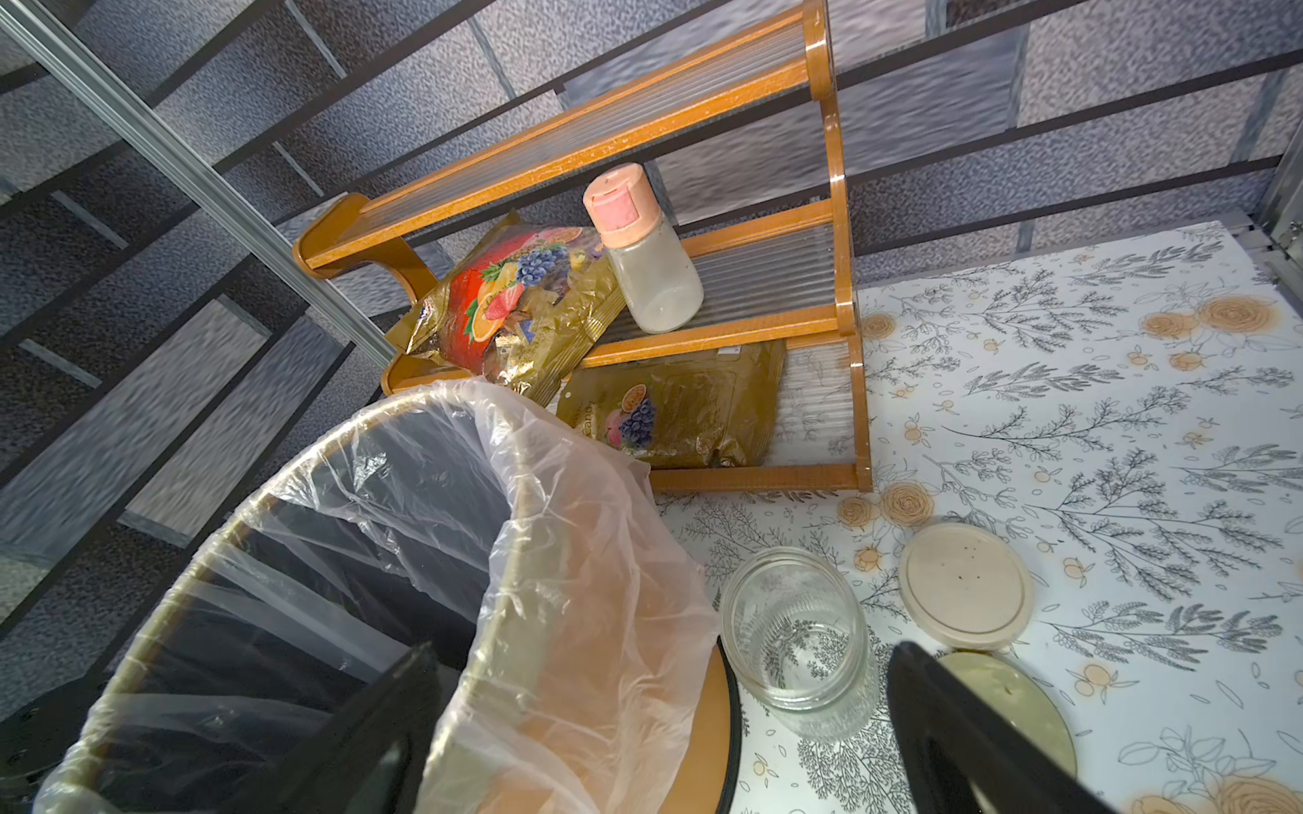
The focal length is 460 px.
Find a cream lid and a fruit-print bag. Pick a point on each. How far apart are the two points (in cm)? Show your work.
Cream lid: at (966, 578), depth ≈ 31.9 cm
Fruit-print bag: at (513, 317), depth ≈ 40.6 cm
Difference in the image plane ≈ 39.2 cm
Depth difference = 40.6 - 31.9 = 8.7 cm
Total distance = sqrt(difference in the image plane^2 + depth difference^2) = sqrt(39.2^2 + 8.7^2) = 40.2 cm
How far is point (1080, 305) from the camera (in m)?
0.425
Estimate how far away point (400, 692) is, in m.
0.085
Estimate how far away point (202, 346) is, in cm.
64.4
